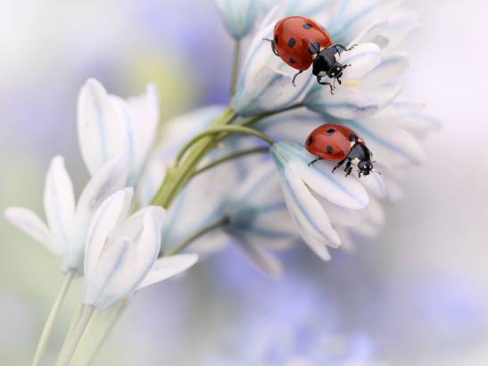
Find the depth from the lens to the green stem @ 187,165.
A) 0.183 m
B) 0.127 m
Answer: B)
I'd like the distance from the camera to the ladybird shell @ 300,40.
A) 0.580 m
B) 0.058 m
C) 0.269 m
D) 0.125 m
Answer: D)
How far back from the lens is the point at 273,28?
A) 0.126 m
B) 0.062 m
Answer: A)
